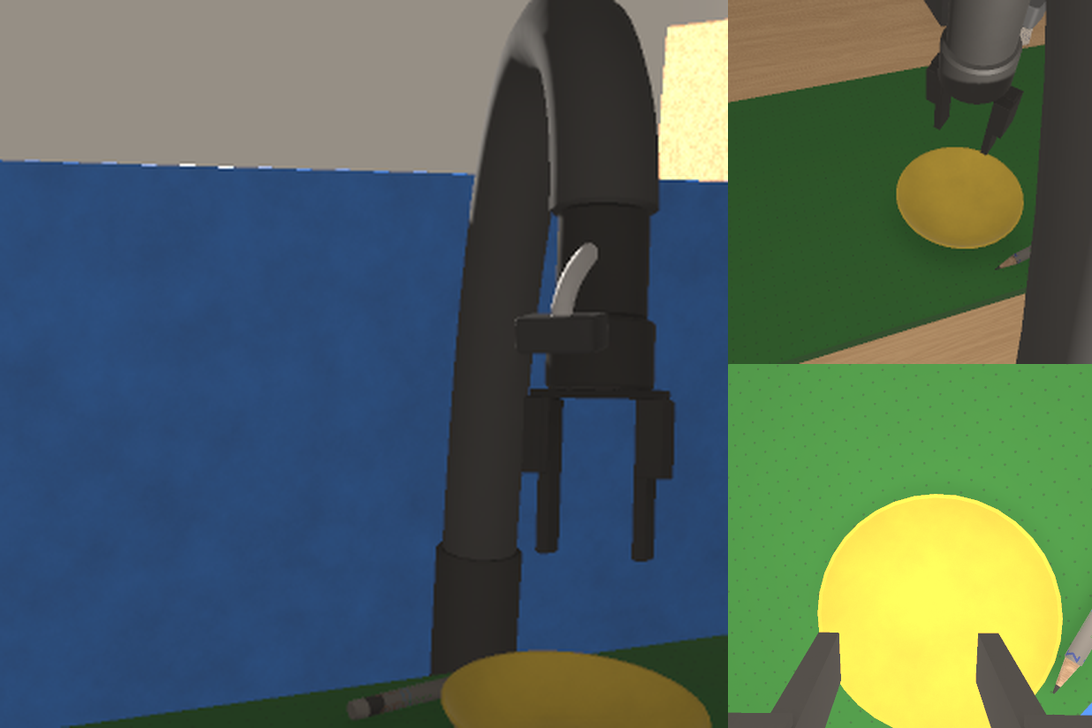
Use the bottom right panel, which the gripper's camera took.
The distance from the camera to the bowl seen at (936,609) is 29 centimetres.
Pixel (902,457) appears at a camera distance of 30 centimetres.
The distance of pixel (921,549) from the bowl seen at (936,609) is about 5 centimetres.
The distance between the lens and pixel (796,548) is 31 centimetres.
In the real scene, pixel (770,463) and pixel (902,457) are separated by 13 centimetres, point to point.
